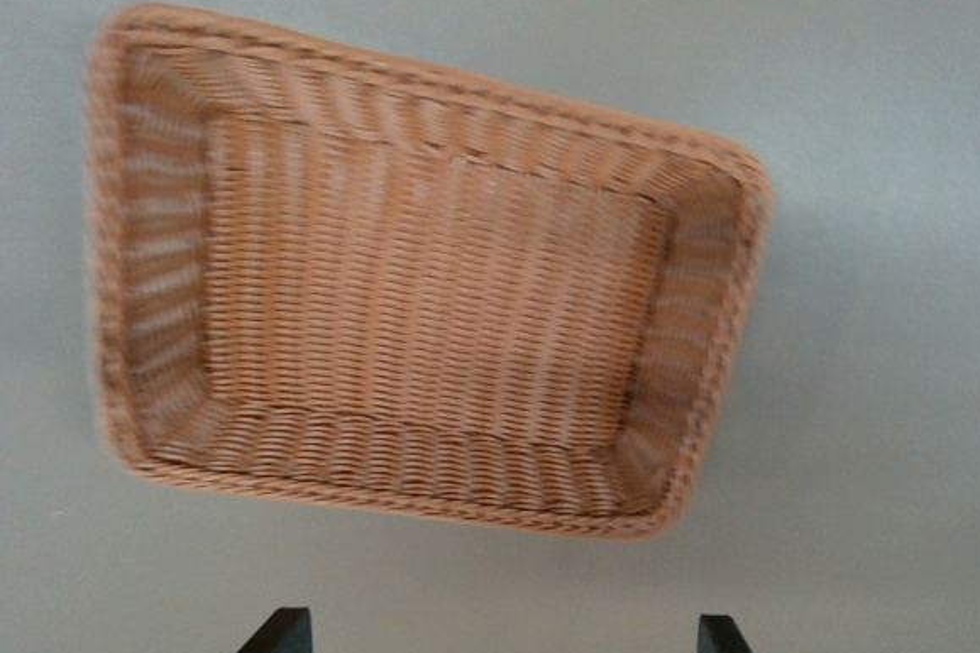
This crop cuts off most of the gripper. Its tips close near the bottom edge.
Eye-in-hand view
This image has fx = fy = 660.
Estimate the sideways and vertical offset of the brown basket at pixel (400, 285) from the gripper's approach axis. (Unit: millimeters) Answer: It's 80 mm left and 112 mm up.
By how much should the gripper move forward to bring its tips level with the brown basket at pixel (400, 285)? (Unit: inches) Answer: Approximately 9.9 in.
